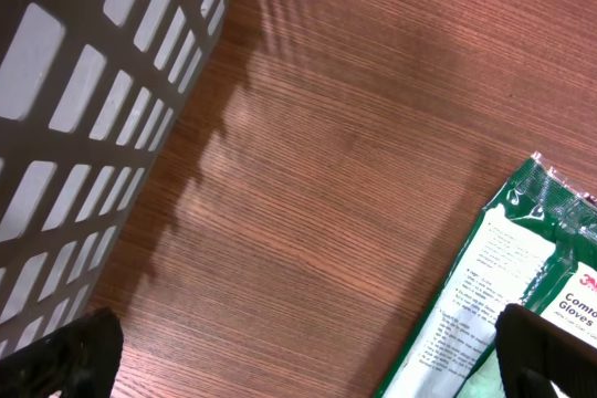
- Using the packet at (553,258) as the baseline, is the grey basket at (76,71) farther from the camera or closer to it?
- closer
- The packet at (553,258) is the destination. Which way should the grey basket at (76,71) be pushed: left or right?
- right
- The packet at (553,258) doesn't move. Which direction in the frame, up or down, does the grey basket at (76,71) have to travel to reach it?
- down
